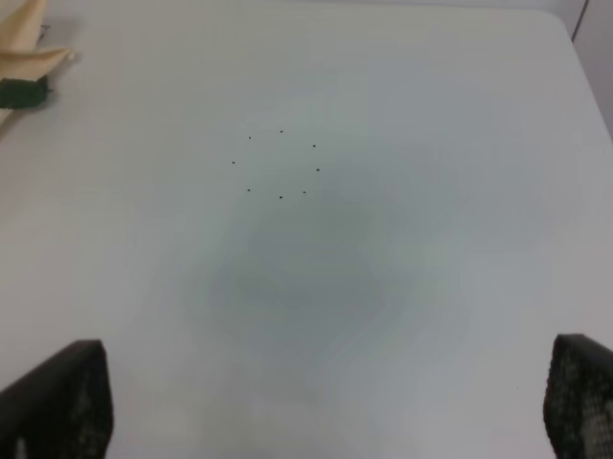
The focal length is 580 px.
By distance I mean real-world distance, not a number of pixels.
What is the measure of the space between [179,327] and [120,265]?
0.233 feet

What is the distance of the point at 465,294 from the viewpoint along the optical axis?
1.396 ft

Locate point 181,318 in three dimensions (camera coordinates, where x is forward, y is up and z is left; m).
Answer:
(0.399, -0.061, 0.087)

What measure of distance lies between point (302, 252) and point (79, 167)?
8.03 inches

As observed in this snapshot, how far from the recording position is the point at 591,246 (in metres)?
0.463

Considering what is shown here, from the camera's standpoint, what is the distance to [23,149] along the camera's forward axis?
499 millimetres

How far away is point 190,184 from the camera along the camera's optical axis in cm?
48.4

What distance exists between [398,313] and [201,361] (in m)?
0.139

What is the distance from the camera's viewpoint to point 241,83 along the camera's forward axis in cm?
57.7

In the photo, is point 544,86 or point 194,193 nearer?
point 194,193

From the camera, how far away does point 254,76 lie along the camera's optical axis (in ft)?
1.921

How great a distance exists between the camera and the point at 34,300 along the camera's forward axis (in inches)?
15.86

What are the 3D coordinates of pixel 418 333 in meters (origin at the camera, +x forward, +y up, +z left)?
(0.402, -0.071, -0.075)

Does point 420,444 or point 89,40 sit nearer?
point 420,444

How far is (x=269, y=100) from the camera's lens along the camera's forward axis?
562mm

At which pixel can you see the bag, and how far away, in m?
(24, 62), 0.578 m

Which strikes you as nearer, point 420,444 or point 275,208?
point 420,444

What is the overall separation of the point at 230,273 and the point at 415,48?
0.355 m
